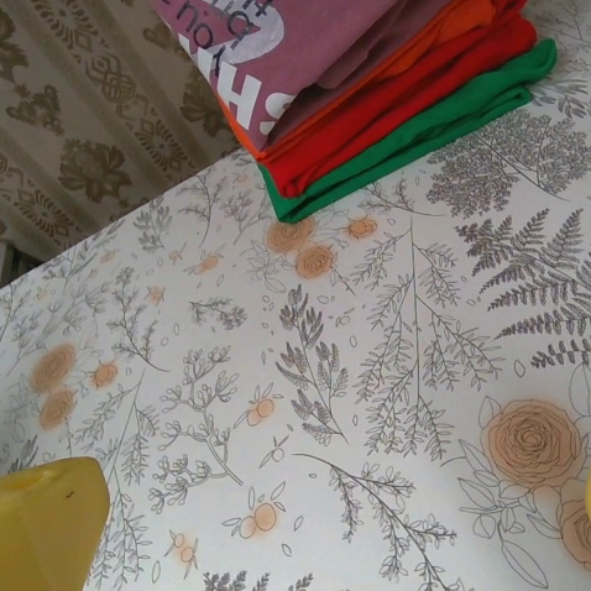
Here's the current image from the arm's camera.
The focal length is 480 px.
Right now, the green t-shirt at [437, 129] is 299 mm from the gripper tips.
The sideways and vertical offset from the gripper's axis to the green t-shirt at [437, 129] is 69 mm to the right and 33 mm up.
